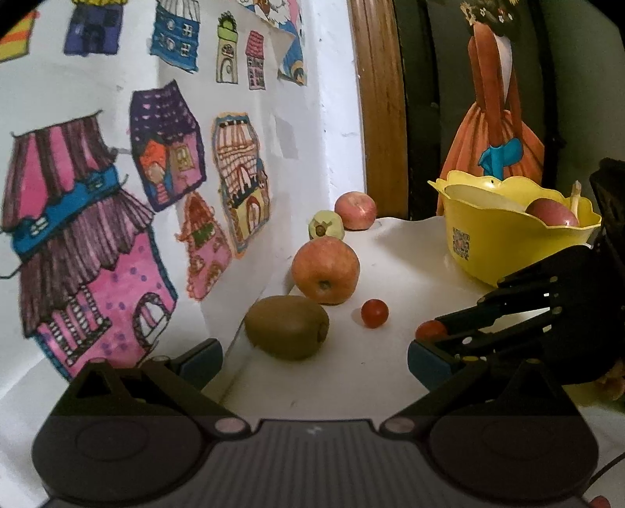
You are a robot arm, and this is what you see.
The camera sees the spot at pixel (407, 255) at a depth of 375 millimeters.
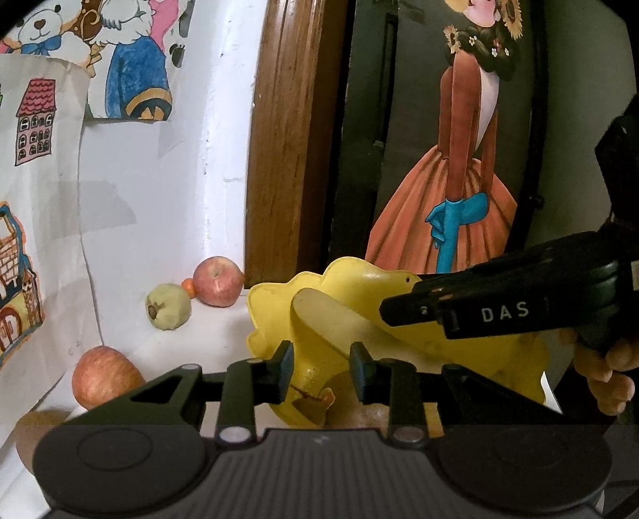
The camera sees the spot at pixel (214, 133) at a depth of 358 millimeters.
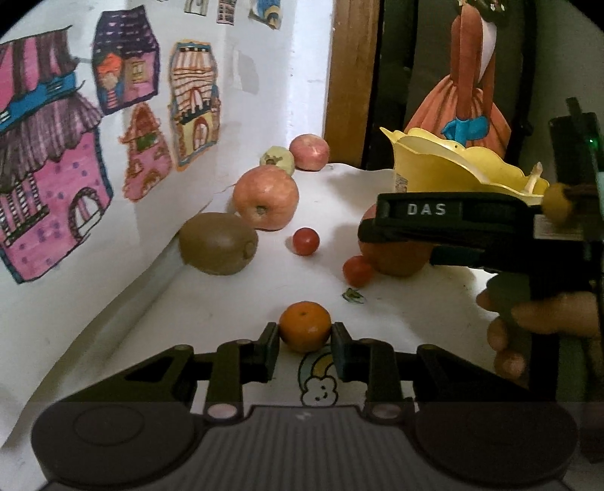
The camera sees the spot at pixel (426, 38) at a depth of 525 millimeters.
